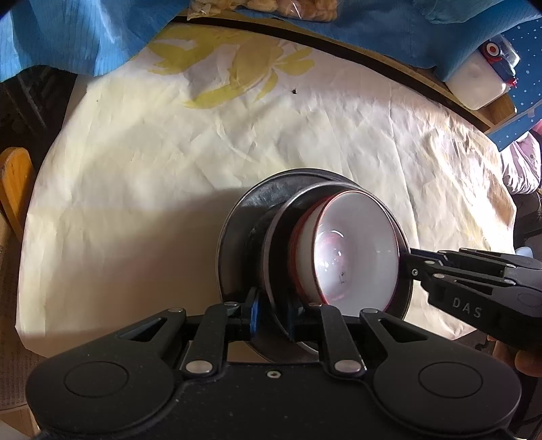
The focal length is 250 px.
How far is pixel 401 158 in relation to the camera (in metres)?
0.30

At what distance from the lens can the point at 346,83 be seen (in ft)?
0.90

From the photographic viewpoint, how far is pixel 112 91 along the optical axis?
176 mm

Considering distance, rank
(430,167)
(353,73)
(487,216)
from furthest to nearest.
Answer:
1. (487,216)
2. (430,167)
3. (353,73)

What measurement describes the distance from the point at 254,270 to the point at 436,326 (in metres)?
0.24

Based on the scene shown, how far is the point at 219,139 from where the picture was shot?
0.740 feet

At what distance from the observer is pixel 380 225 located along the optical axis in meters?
0.17

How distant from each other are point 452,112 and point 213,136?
1.434ft

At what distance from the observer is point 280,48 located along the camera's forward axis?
24.2cm

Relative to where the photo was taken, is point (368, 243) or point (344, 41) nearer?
point (368, 243)

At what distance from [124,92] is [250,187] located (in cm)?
15.7

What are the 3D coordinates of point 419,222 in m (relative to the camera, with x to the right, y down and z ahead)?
(0.178, -0.013, 0.280)

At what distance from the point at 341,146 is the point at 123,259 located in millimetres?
244

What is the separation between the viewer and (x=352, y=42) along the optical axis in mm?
249

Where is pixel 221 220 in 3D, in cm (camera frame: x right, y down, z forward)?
(-4.4, -1.0, 20.5)

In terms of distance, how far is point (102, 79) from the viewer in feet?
0.54

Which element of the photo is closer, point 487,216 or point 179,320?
point 179,320

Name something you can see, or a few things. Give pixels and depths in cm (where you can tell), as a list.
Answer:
- white container [474, 84]
- cream tablecloth [142, 162]: 19.3 cm
- metal plates [244, 243]: 17.1 cm
- white bowl [359, 250]: 17.8 cm
- blue cloth [84, 37]
